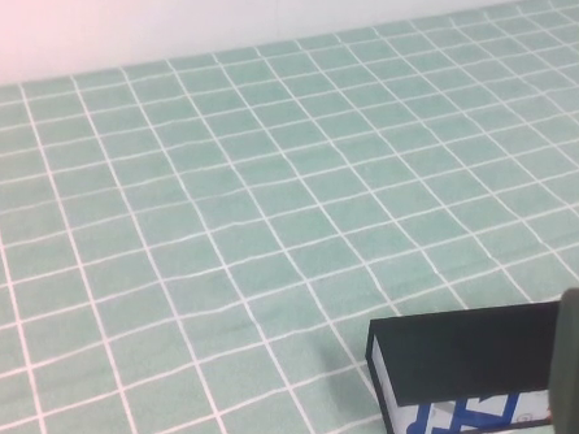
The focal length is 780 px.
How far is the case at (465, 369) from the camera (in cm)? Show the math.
Physical span ≈ 7.1 cm
Edge pixels: (459, 311), (472, 433)
Span in the image = √((472 − 459)² + (433 − 311)²) = 123 px
Distance = focal length × physical span / span in the image = 780 × 7.1 / 123 = 45.0 cm
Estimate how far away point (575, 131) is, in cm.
74.3
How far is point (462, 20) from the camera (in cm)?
92.8
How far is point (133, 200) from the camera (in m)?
0.65
